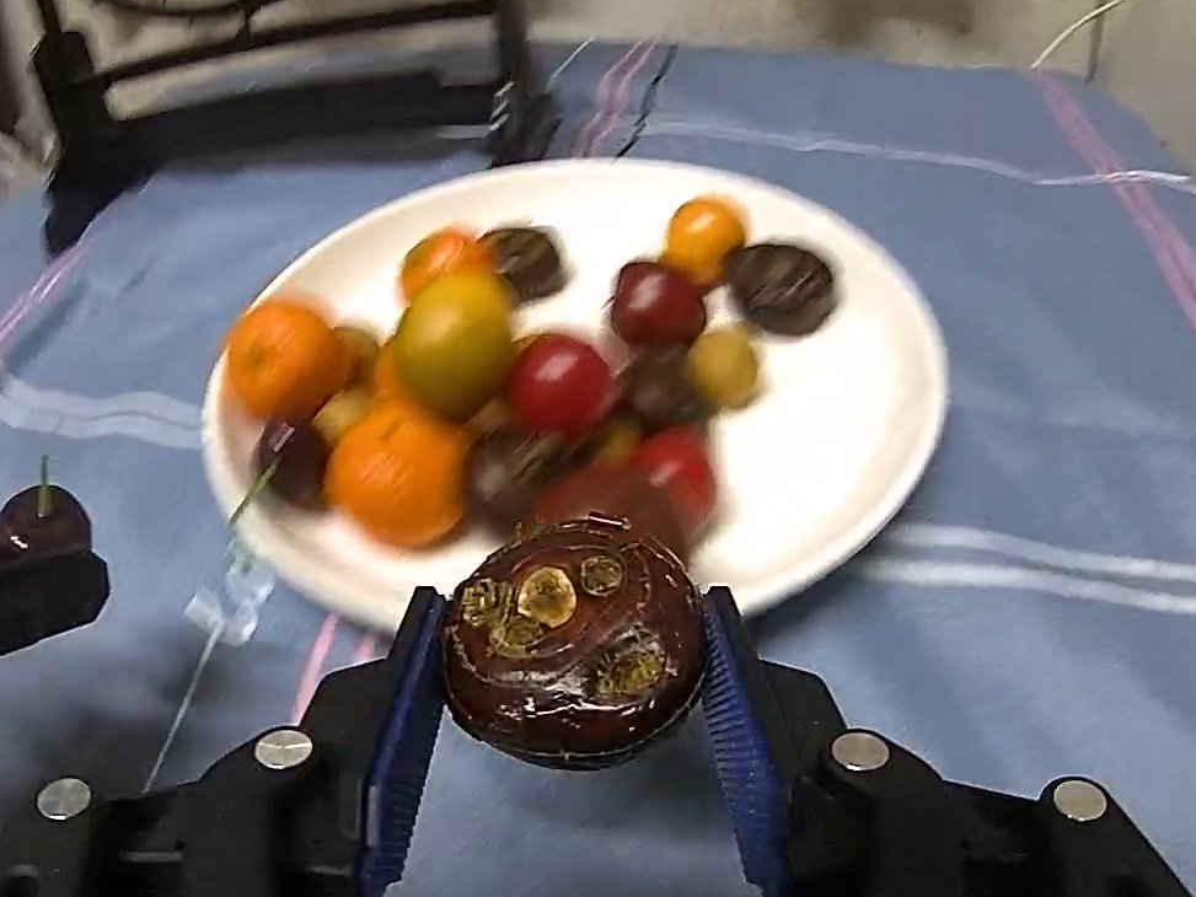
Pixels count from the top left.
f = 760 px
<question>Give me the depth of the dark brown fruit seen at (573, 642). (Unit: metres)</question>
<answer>0.106</answer>
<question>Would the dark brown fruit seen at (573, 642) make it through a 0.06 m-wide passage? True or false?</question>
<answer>True.</answer>
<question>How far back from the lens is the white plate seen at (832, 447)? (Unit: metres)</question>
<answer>0.240</answer>
